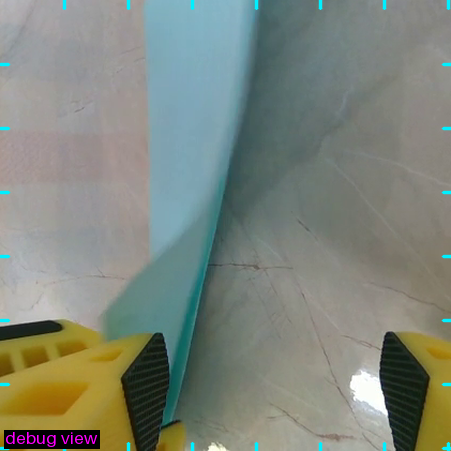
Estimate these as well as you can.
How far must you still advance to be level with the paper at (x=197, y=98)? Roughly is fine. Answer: 0.08 m
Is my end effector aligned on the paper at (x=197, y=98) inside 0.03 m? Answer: No
